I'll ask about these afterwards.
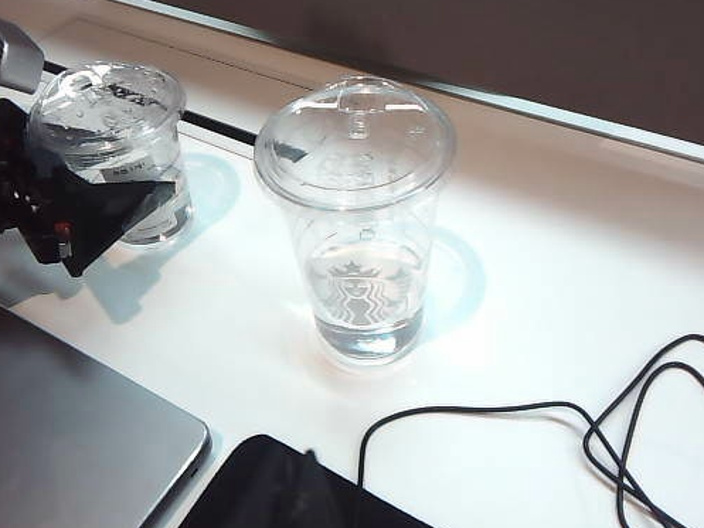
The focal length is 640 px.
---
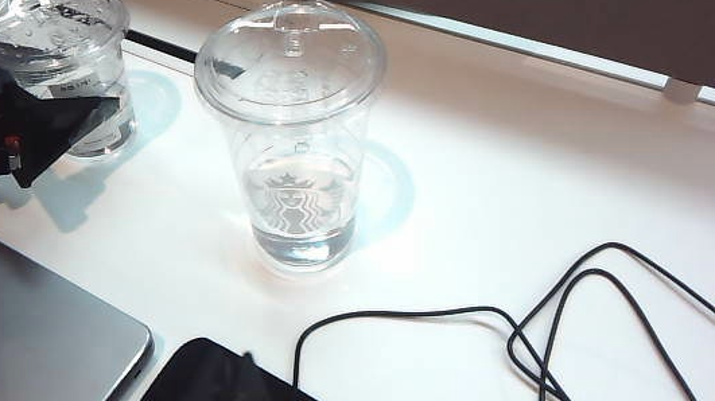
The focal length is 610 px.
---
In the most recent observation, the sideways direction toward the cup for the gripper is left.
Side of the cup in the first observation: left.
